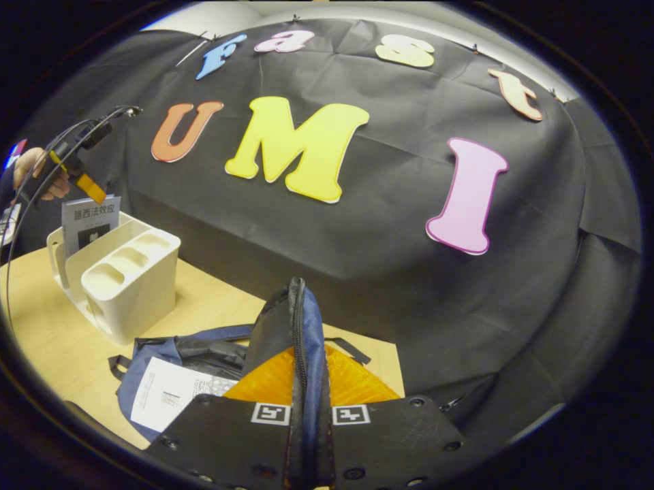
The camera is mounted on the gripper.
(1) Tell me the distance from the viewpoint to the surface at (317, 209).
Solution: 53.1 cm.
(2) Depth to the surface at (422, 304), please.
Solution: 51.6 cm.
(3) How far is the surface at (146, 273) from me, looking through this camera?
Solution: 29.2 cm.
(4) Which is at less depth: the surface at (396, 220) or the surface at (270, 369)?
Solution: The surface at (270, 369).
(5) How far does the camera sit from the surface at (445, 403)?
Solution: 51.4 cm.
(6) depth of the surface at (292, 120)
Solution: 51.8 cm.
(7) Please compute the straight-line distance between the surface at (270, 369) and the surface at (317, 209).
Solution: 46.6 cm.
